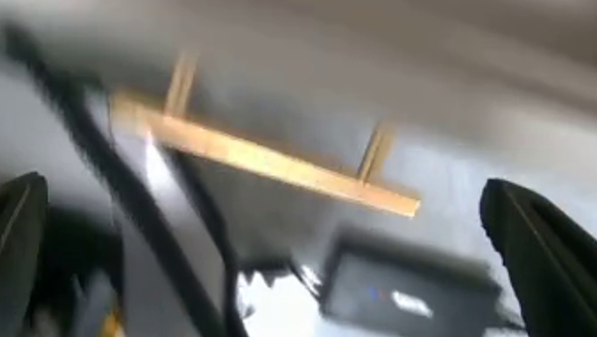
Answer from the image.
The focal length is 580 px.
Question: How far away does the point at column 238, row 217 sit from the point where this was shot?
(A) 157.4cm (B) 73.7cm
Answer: (B) 73.7cm

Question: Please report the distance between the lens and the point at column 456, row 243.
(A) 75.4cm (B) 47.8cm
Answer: (A) 75.4cm

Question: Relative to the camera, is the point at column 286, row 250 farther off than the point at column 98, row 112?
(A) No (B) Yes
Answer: (B) Yes

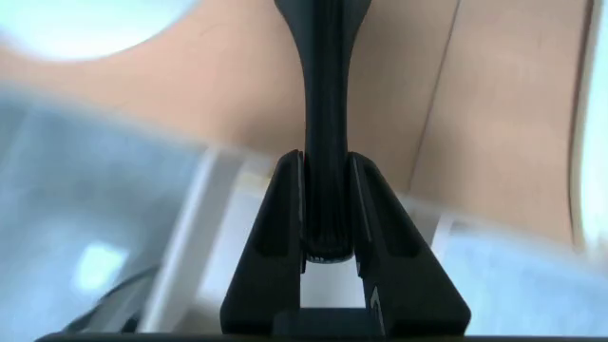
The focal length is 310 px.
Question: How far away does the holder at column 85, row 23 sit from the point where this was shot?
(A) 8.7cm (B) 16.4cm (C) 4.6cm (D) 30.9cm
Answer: (B) 16.4cm

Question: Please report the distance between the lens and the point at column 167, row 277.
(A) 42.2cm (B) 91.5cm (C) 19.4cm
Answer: (A) 42.2cm

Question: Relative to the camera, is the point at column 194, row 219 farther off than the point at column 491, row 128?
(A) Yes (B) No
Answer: (A) Yes

